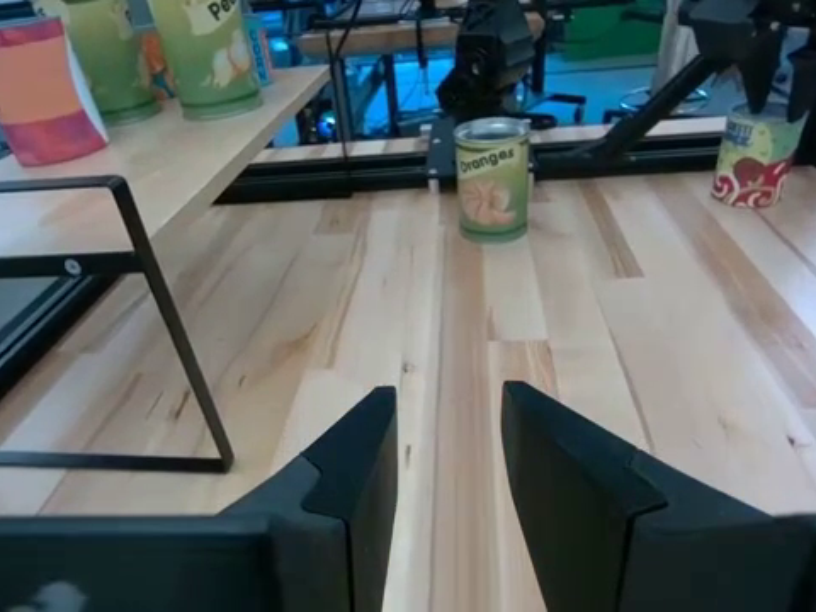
the can @ <490, 138> width across (inches) = 2.5
the can @ <490, 138> size along longest axis (inches) = 4.3
camera range to the can @ <490, 138> (inches) = 19.1
